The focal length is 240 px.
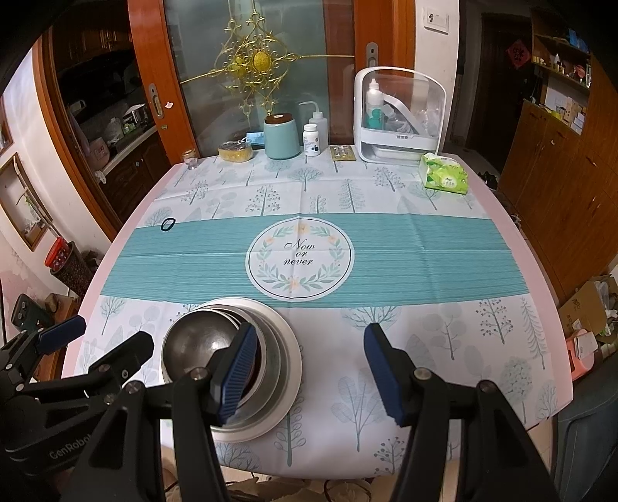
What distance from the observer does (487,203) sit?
1.684ft

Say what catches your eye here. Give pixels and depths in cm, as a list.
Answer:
- green tissue pack (444, 178): 51.9 cm

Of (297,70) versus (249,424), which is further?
(297,70)

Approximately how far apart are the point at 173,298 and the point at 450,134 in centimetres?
356.4

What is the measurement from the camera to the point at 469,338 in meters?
0.304

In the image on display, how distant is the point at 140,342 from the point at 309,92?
819 mm

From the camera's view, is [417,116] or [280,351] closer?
[280,351]

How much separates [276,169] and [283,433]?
637mm

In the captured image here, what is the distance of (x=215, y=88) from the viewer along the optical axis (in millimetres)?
592

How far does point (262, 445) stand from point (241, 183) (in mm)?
611

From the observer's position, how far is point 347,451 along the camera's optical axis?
0.229 m

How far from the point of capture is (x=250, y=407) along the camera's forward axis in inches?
9.15

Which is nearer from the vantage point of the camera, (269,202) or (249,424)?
(249,424)

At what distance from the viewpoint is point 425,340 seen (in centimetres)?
31.5

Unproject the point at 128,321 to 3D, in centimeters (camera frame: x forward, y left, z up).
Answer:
(35.8, 36.2, -11.2)

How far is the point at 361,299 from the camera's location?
0.370 meters

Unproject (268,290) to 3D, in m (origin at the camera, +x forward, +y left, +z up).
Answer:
(0.391, 0.070, -0.041)

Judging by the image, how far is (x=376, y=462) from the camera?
0.704 feet
